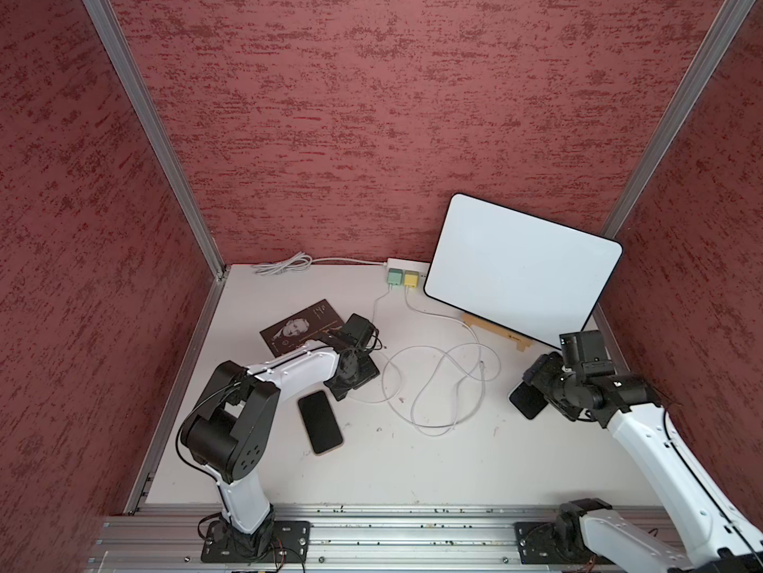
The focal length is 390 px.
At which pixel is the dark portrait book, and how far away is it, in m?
(320, 319), 1.089 m
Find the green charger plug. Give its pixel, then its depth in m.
(394, 275), 1.182 m
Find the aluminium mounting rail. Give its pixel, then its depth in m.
(197, 537), 0.742 m
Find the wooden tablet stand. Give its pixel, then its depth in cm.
(523, 342), 101.1 cm
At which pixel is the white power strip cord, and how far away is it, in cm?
(297, 262), 122.0 cm
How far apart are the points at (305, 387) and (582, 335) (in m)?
0.446
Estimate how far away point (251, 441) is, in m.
0.479
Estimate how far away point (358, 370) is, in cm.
81.7
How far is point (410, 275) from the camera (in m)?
1.182
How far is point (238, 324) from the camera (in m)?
1.083
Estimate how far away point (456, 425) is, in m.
0.895
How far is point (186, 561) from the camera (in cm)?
72.8
